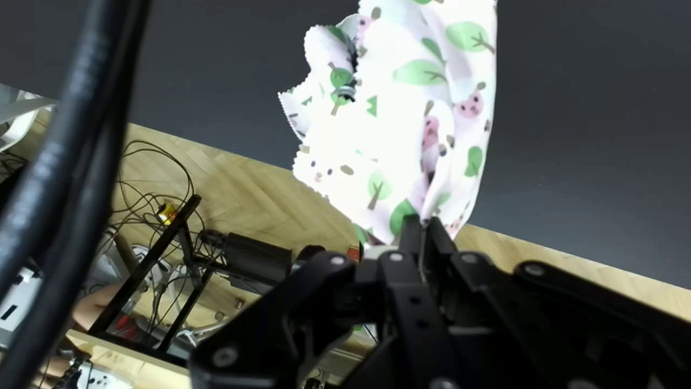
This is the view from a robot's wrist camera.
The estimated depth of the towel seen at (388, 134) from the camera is 0.16 meters.
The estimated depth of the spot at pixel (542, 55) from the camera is 0.39 meters.
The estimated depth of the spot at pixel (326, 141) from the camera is 0.17 meters.
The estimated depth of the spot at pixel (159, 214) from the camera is 2.17 meters.
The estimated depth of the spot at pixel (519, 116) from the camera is 0.44 meters.
